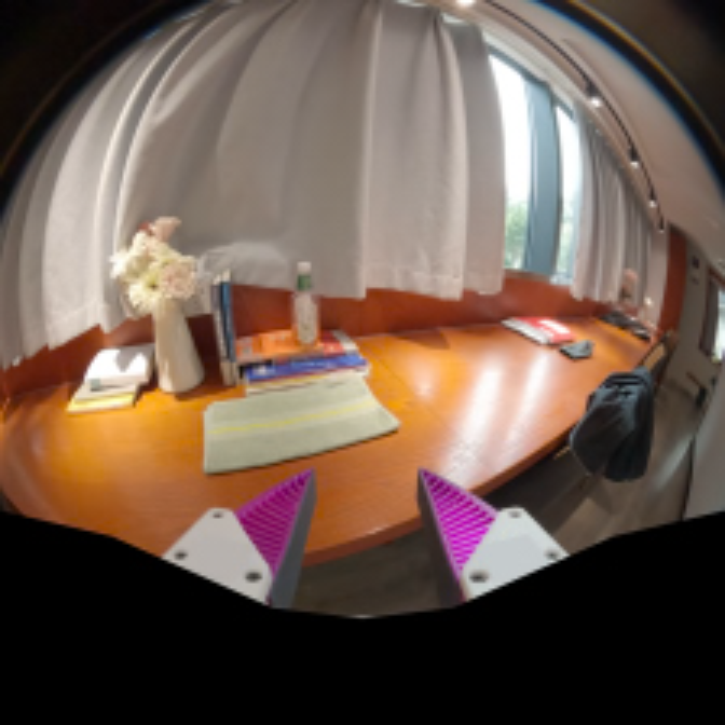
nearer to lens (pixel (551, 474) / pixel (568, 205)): pixel (551, 474)
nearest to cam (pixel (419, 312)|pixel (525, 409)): pixel (525, 409)
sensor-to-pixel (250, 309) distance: 0.724 metres
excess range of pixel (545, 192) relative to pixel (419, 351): 0.170 metres
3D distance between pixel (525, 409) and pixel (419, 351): 0.356 metres
